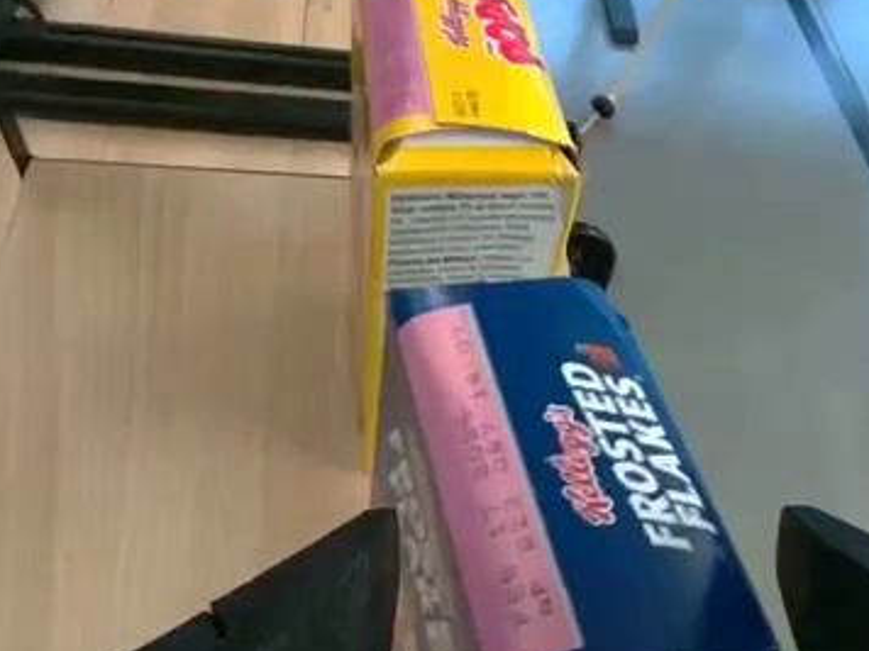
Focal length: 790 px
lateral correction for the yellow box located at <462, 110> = Left.
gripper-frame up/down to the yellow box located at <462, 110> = Up by 5.5 centimetres.
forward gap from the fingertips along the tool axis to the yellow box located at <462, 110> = 5.9 centimetres.
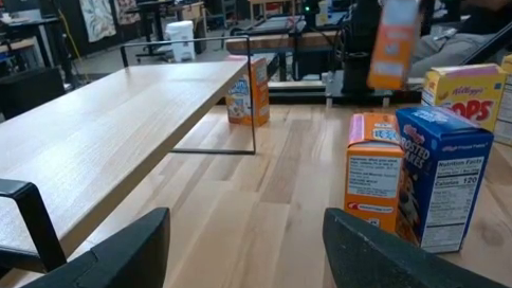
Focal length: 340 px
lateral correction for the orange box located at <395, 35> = Right.
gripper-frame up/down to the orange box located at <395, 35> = Up by 6.3 centimetres.
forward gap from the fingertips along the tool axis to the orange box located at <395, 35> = 38.5 centimetres.
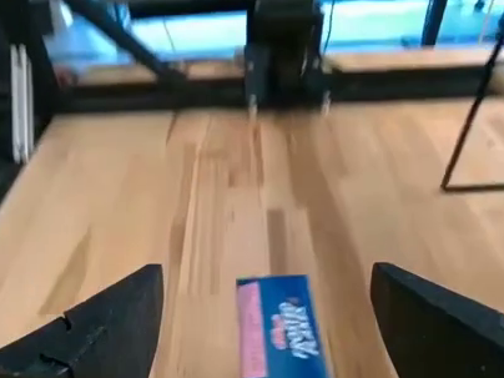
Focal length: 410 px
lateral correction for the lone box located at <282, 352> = Right.
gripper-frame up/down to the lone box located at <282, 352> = Down by 8.1 centimetres.
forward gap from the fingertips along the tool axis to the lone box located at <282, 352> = 6.7 centimetres.
